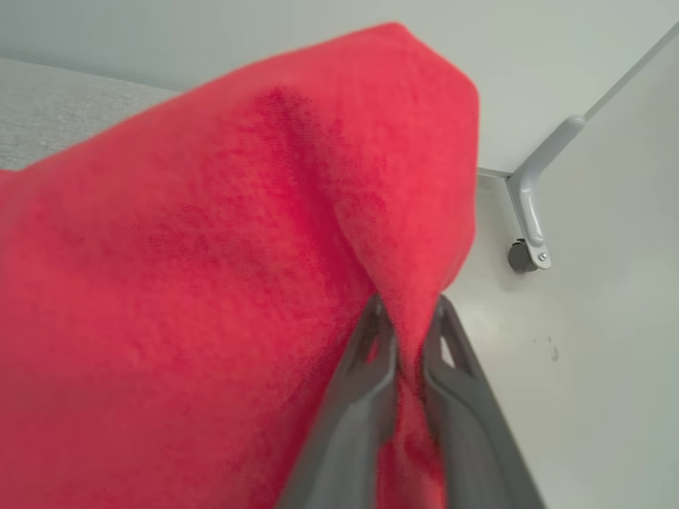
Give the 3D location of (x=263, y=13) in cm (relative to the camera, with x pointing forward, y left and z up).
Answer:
(56.0, 8.7, 28.0)

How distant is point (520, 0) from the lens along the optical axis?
1.876 ft

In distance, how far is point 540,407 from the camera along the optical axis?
0.764 m

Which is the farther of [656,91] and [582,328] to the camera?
[656,91]

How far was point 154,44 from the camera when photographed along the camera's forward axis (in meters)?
0.579

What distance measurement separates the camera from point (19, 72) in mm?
297

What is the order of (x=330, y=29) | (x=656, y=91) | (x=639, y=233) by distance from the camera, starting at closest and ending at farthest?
1. (x=330, y=29)
2. (x=639, y=233)
3. (x=656, y=91)

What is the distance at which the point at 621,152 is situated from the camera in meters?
1.259

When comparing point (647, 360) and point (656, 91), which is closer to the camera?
point (647, 360)

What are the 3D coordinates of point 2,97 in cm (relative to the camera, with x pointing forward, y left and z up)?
(28.1, 18.9, 8.8)

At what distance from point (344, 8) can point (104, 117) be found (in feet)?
1.204

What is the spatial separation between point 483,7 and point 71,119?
1.642 feet

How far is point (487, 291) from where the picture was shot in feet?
2.786

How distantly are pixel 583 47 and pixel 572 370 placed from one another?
55.0cm

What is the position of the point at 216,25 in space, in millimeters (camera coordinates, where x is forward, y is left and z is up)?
(567, 142, 268)

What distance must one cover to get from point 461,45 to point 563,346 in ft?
1.863

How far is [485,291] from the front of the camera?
2.780ft

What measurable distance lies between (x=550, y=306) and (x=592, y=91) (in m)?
0.400

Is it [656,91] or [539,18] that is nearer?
[539,18]

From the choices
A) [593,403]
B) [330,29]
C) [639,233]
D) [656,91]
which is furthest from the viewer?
[656,91]

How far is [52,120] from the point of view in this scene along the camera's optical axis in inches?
11.16

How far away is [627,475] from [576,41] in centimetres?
71.1

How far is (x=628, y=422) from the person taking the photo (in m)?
0.807
